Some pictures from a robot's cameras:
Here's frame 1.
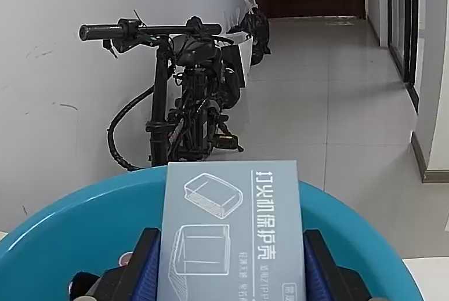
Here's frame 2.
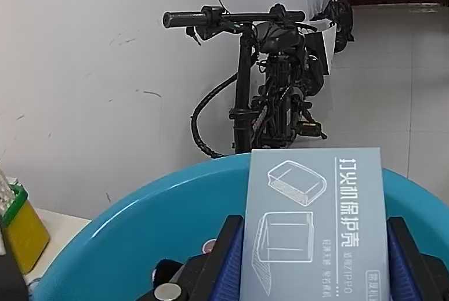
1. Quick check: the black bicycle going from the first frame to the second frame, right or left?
right
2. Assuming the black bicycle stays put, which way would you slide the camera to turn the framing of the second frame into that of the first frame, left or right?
right
